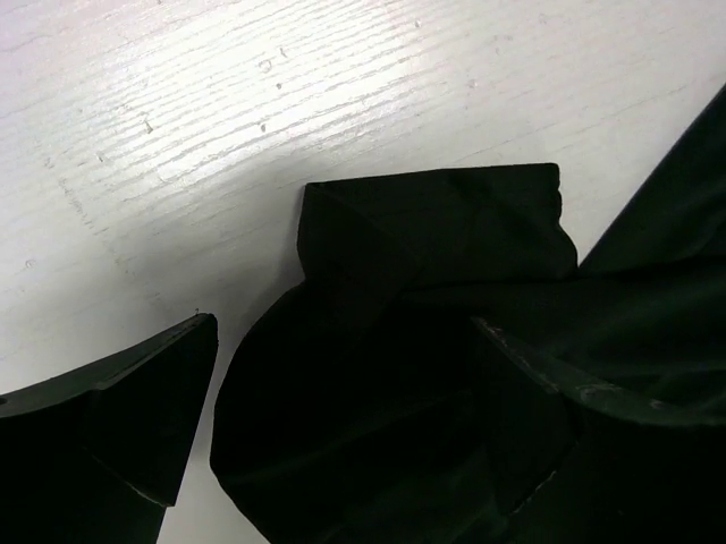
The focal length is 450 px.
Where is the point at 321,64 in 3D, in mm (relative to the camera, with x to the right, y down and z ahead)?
(-10, -68, 141)

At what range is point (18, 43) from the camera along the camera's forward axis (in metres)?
0.12

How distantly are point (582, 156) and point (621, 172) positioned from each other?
0.02m

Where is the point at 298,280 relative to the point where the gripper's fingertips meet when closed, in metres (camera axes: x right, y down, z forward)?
(-0.014, -0.015, 0.008)

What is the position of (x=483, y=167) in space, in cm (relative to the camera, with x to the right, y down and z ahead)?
(4.5, -3.8, 15.6)

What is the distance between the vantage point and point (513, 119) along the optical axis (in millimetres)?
158

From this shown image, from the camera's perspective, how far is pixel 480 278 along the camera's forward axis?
0.538 feet

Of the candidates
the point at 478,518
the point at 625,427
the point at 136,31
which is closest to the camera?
the point at 625,427

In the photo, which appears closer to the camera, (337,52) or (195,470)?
(337,52)

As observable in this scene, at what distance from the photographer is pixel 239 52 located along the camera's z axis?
0.14 m

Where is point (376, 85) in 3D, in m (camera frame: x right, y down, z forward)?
(0.007, -0.063, 0.146)

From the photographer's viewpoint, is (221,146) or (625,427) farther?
(221,146)

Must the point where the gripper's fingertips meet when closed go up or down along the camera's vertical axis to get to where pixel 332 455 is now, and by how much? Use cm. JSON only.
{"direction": "down", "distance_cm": 5.1}

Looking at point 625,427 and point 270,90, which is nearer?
point 625,427

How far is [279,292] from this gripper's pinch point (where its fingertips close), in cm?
2.5

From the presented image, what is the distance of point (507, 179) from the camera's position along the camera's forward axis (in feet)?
0.52

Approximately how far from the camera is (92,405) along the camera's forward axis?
0.265ft

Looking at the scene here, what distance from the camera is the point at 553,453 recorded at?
0.08m

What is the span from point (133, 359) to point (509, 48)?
151 mm

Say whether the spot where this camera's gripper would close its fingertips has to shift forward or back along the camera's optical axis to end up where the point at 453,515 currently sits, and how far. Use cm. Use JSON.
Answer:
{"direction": "forward", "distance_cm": 3.4}

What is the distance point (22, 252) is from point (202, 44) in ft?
0.28

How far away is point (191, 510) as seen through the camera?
0.17 meters

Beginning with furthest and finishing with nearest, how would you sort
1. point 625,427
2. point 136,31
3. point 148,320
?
1. point 148,320
2. point 136,31
3. point 625,427

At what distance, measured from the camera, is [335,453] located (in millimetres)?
169

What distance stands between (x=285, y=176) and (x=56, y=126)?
6.9cm

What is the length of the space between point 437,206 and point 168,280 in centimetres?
9.5

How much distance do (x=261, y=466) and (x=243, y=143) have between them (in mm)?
114
